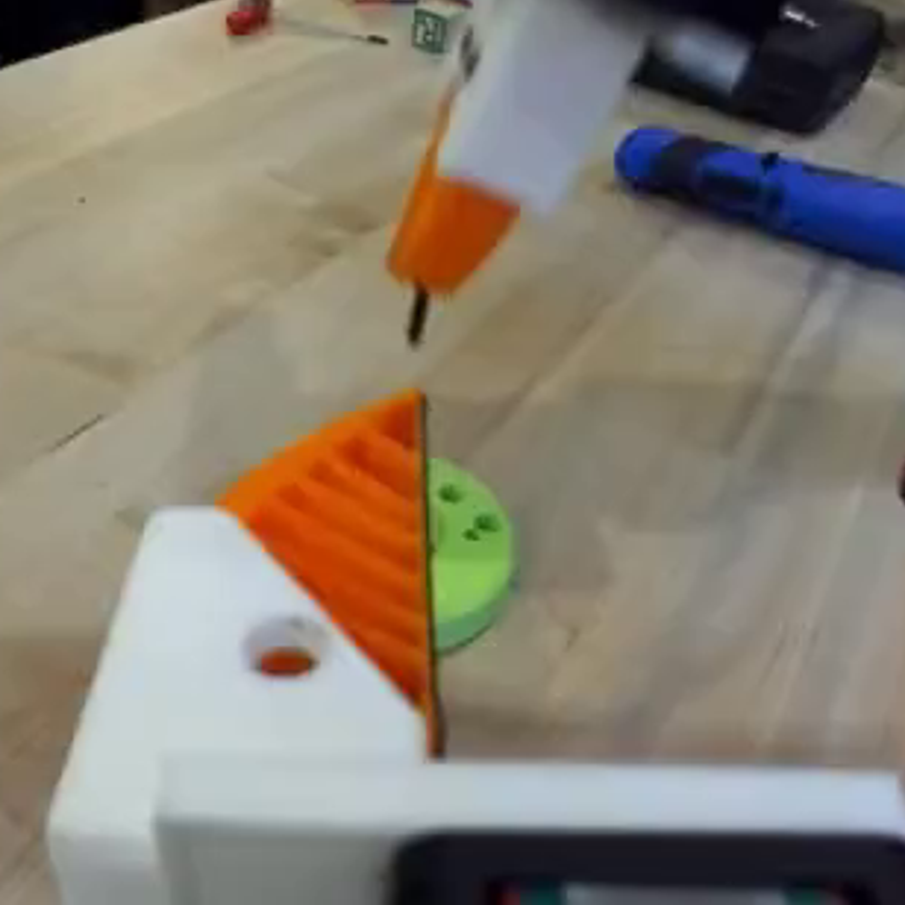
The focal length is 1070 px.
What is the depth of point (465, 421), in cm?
46.5
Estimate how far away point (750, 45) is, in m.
0.25
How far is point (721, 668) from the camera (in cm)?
36.9
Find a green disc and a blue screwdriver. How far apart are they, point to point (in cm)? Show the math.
Green disc: at (474, 556), depth ≈ 37.0 cm
Blue screwdriver: at (885, 224), depth ≈ 60.1 cm
Offset in the image plane ≈ 28.6 cm
Depth offset = 60.1 - 37.0 = 23.1 cm
Straight-line distance = √(offset in the image plane² + depth offset²) = √(28.6² + 23.1²) = 36.8 cm
